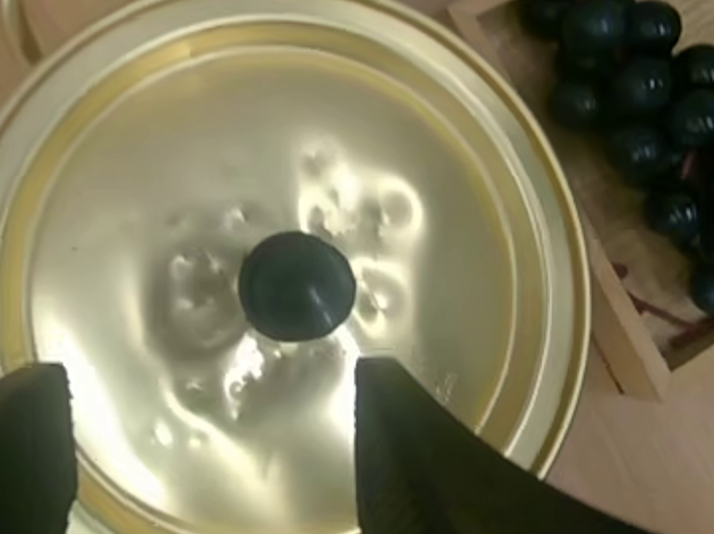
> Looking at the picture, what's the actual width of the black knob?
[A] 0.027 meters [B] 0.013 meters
[A]
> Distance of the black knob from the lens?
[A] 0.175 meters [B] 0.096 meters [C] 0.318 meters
[A]
